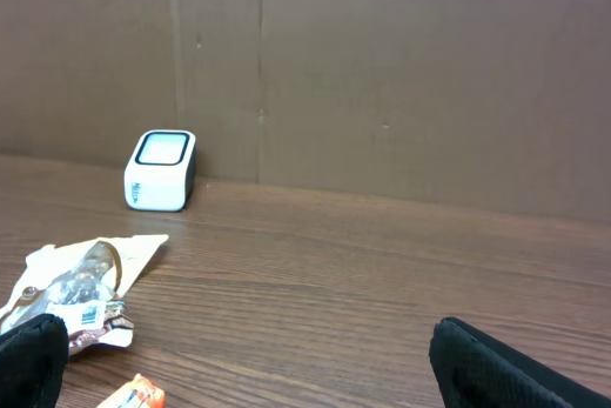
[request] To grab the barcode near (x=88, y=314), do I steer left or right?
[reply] left
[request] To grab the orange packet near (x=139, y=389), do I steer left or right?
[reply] left
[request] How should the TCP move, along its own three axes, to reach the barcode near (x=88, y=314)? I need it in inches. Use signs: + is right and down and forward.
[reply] (-5.3, 5.8, 6.7)
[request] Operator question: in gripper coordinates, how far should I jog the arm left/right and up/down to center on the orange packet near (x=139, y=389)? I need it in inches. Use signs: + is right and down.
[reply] (-2.8, 5.4)
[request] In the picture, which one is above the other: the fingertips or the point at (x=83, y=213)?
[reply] the point at (x=83, y=213)
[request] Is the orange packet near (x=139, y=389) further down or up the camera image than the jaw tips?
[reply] down
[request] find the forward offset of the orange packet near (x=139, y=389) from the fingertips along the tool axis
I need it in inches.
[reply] 3.6
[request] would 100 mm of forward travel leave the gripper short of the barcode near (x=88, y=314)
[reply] yes
